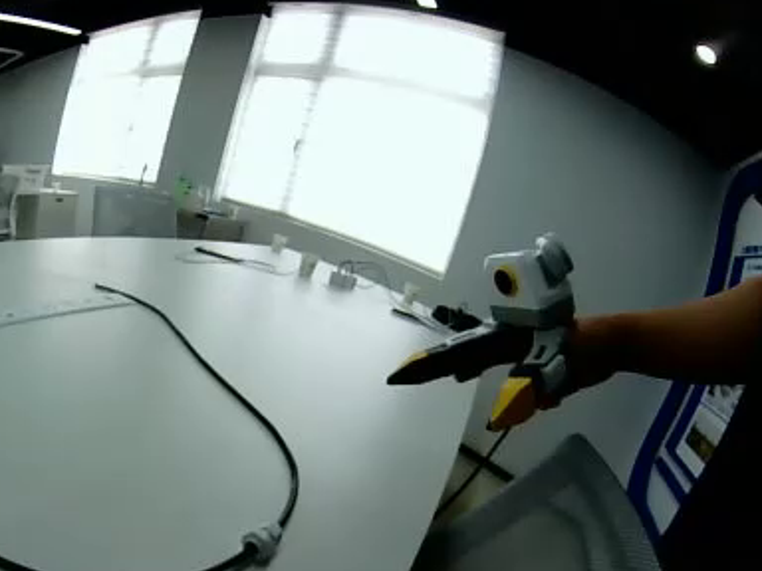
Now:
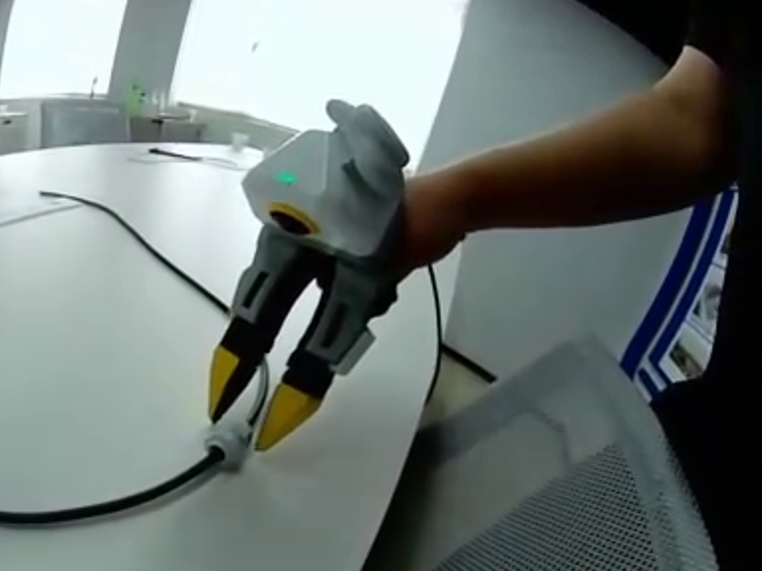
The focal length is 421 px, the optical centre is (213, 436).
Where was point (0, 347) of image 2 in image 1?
[58, 433]
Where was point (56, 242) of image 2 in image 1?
[109, 338]
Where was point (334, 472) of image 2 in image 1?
[349, 570]
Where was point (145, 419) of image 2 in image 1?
[186, 513]
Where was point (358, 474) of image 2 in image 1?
out of view
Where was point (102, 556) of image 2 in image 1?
out of view
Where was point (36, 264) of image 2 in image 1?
[91, 357]
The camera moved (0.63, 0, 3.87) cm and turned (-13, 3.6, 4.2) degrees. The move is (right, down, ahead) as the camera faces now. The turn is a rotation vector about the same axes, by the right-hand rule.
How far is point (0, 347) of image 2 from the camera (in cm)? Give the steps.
Same point in image 1: (58, 433)
Lens distortion: too large to triangulate
Estimated depth ≈ 29.9 cm
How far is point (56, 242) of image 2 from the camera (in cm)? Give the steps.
Same point in image 1: (109, 338)
Lens distortion: too large to triangulate
Estimated depth ≈ 46.0 cm
